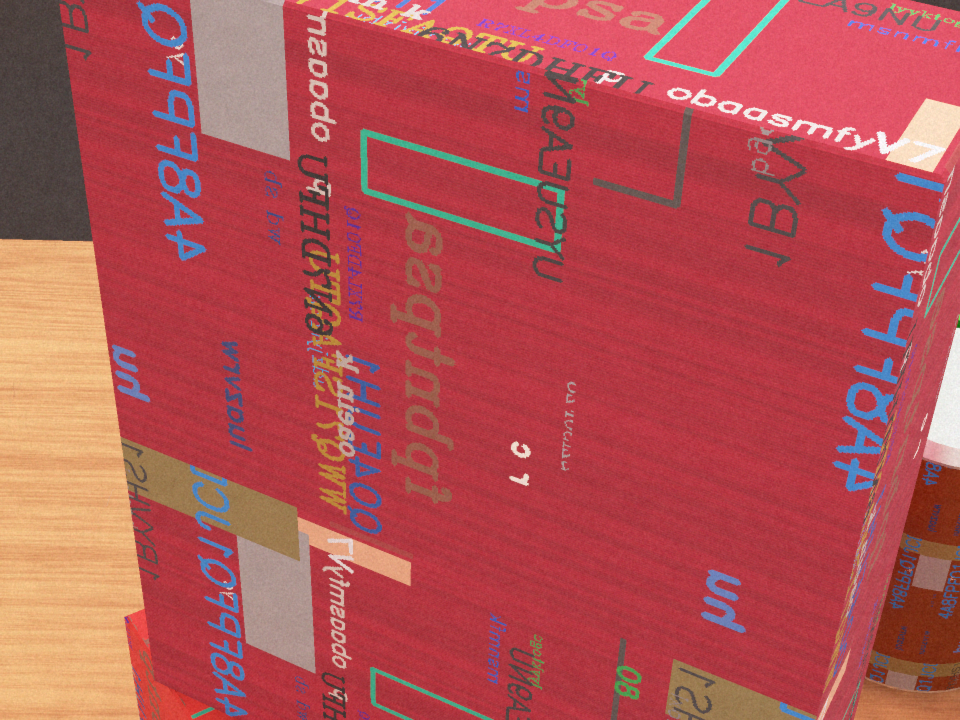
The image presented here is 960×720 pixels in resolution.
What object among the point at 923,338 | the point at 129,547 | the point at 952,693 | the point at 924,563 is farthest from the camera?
the point at 129,547

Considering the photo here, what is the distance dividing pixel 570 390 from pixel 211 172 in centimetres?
8.3

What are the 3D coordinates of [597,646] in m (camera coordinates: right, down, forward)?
(0.025, 0.060, 0.330)

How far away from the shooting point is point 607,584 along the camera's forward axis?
319 millimetres

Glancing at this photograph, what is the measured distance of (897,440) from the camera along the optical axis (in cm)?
28.7

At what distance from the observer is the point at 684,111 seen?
0.252m

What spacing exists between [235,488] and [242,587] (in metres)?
0.032

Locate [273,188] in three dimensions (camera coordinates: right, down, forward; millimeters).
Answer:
(-40, -33, 304)

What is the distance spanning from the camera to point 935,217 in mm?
241

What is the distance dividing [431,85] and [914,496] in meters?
0.285

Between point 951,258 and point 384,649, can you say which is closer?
point 951,258

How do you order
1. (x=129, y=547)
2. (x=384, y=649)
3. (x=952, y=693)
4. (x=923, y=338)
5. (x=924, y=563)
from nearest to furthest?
(x=923, y=338), (x=384, y=649), (x=924, y=563), (x=952, y=693), (x=129, y=547)

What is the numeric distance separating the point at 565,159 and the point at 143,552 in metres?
0.179

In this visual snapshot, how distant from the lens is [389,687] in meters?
0.373

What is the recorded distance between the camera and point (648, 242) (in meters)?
0.269

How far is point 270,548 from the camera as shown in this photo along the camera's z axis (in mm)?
367

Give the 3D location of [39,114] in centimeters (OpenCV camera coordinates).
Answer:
(-25.2, -14.1, 90.6)

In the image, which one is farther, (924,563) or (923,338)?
(924,563)

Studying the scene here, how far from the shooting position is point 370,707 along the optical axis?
381 millimetres

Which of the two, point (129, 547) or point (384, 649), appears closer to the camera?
point (384, 649)

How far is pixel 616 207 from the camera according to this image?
26.8 centimetres

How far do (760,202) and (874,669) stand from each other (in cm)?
33.5
